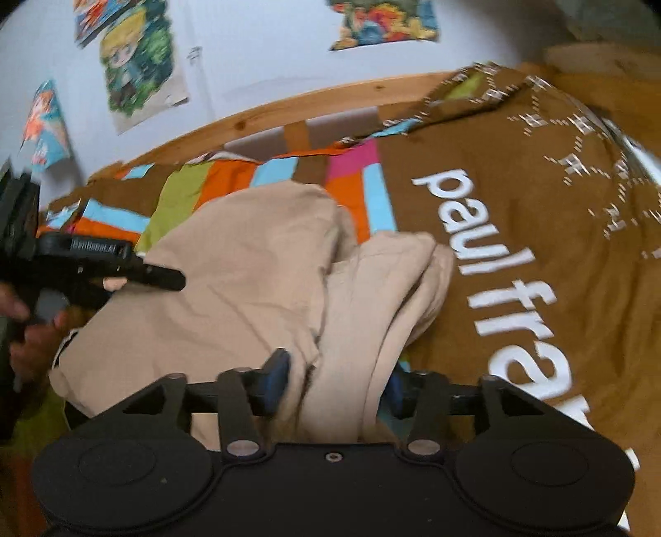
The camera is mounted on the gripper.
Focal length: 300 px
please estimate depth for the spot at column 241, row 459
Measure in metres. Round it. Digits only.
0.05

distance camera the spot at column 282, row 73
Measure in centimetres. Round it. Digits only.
53

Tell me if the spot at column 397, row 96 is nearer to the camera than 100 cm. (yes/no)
Yes

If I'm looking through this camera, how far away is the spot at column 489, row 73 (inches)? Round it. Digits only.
14

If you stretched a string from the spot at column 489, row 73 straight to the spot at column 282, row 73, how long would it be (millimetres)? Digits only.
409

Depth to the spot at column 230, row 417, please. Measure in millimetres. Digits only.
67

